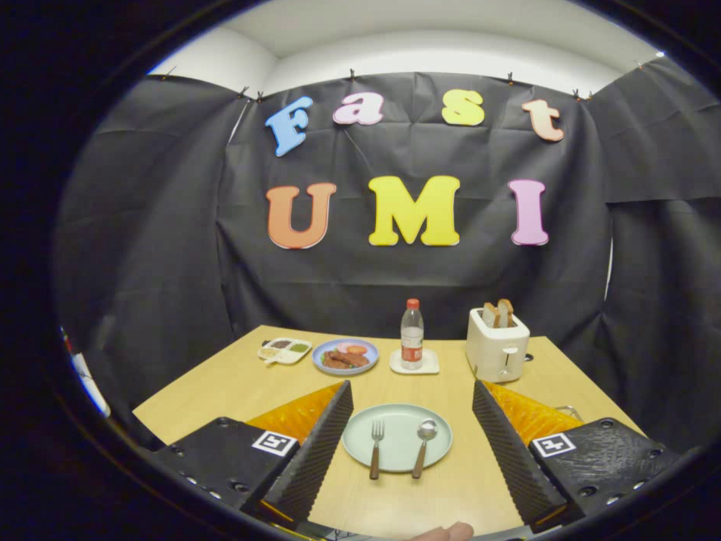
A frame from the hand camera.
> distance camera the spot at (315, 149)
It's roughly 96.7 cm from the lens.
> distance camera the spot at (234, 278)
It's roughly 110.7 cm from the lens.
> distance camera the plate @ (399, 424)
It's roughly 40.6 cm from the lens.
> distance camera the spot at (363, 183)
It's roughly 93.5 cm from the lens.
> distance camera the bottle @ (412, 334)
It's roughly 61.6 cm from the lens.
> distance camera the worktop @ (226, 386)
It's roughly 52.7 cm from the lens.
